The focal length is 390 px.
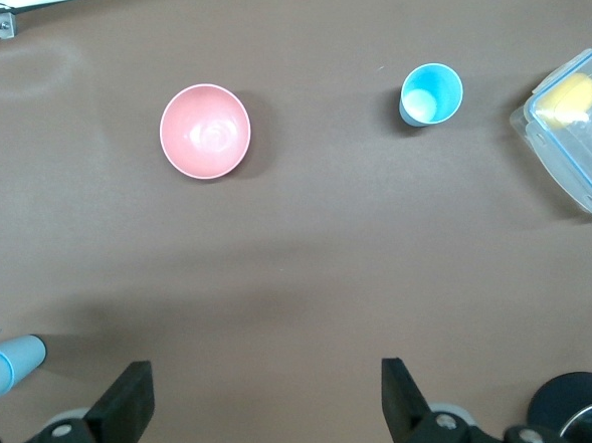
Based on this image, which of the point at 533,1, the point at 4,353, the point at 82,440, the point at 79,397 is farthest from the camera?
the point at 79,397

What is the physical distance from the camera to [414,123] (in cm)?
54.5

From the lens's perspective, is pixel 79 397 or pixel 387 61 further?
pixel 79 397

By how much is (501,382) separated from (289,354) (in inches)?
12.89

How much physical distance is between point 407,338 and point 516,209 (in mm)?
252

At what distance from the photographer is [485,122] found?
568mm

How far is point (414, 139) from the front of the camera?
0.580 meters

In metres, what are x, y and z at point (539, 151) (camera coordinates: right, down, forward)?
(0.330, -0.096, 0.525)

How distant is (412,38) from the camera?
0.570 meters

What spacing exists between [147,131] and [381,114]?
36.9 cm

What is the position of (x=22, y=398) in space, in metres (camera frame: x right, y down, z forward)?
(-0.485, 0.314, 0.681)

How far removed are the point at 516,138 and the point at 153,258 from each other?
1.934ft

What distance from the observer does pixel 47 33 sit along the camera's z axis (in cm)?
62.8

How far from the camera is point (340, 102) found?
587 millimetres

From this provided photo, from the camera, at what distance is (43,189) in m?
0.648

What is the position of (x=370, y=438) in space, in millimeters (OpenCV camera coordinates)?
(119, 348, 619)

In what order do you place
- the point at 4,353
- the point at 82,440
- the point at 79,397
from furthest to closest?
the point at 79,397 > the point at 4,353 > the point at 82,440

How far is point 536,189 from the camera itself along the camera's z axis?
0.567m

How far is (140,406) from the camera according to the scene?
5.37 inches

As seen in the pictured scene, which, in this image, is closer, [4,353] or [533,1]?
[533,1]

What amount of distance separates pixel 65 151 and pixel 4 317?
0.316m

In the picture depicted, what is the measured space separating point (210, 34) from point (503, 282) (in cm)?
58.5

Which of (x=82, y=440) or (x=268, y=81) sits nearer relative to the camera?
(x=82, y=440)
